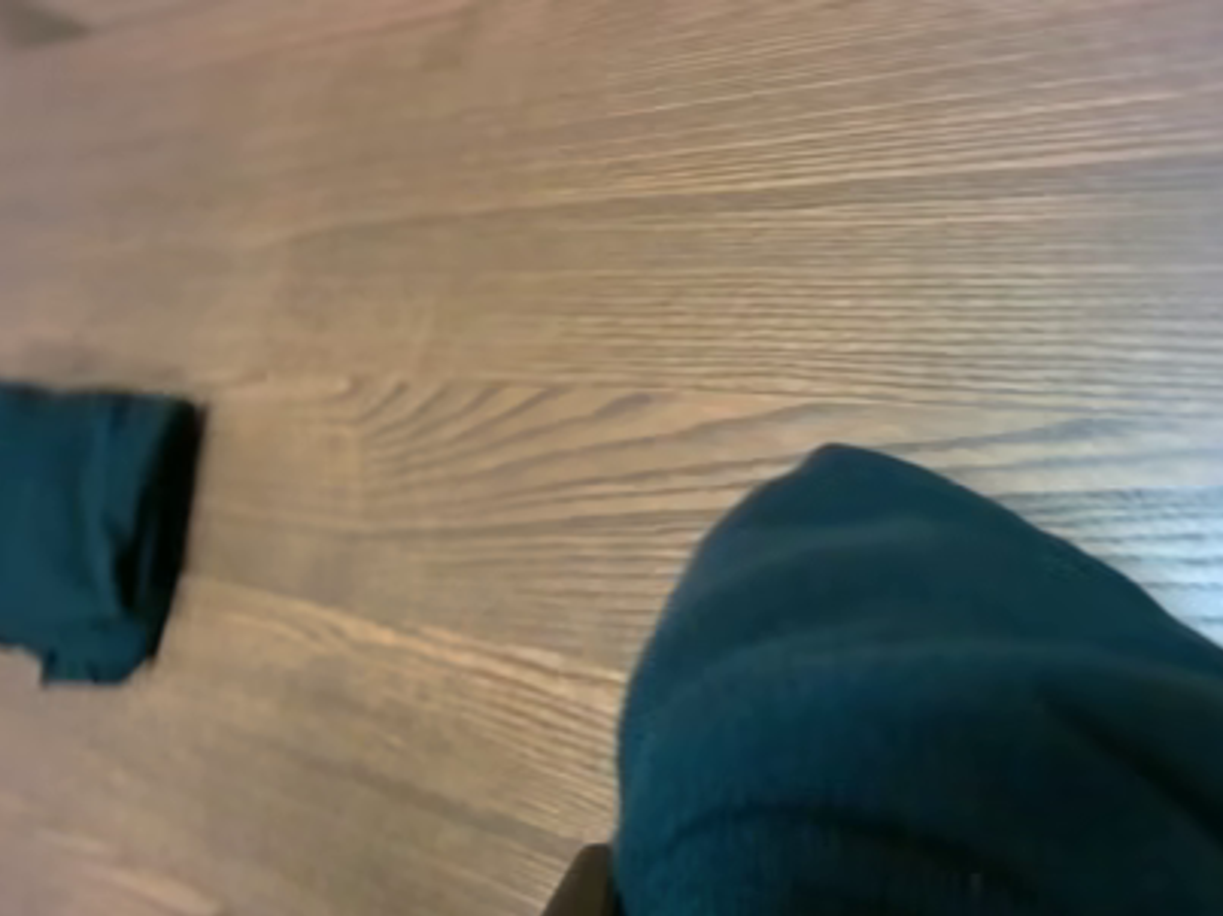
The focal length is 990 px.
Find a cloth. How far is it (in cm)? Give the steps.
Position in the image: (31, 532)
Edges: (8, 644), (48, 392)
Size in pixels = √((48 - 8)² + (644 - 392)²) = 255 px
Actual size ≈ 15.3 cm
Distance from the camera = focal length × actual size / size in pixels = 990 × 15.3 / 255 = 59.4 cm
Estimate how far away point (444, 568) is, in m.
0.473
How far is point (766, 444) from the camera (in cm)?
40.0
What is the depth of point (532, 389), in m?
0.464
